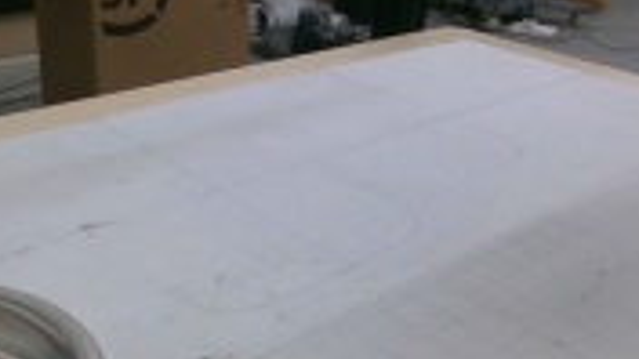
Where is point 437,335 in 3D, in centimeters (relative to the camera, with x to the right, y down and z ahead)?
(4.7, 6.3, 32.1)

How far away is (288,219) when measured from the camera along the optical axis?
0.404 metres

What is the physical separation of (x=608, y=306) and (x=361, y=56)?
0.396m

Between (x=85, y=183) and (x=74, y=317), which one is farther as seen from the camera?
(x=85, y=183)

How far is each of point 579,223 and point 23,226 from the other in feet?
0.934

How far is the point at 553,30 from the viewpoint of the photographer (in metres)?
3.504

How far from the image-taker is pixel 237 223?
0.397m

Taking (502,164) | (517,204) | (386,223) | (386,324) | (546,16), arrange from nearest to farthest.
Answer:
1. (386,324)
2. (386,223)
3. (517,204)
4. (502,164)
5. (546,16)

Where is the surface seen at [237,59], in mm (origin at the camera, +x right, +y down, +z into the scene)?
(-230, -335, 2206)

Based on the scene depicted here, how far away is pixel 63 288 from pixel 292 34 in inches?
95.49

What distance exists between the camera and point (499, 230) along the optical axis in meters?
0.411

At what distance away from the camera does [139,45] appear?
6.391 ft

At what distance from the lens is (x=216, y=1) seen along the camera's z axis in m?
2.085

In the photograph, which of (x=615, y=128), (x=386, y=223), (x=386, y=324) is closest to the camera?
(x=386, y=324)

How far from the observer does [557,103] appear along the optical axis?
24.18 inches

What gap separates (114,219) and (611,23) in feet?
12.058

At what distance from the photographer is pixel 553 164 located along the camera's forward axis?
499mm

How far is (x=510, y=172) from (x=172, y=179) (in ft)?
0.662

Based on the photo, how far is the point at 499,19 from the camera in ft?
11.852

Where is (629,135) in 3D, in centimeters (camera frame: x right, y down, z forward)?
(21.4, -3.0, 55.6)

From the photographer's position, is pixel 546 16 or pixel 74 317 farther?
pixel 546 16

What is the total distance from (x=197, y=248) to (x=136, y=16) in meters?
1.652

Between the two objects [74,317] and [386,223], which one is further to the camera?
[386,223]
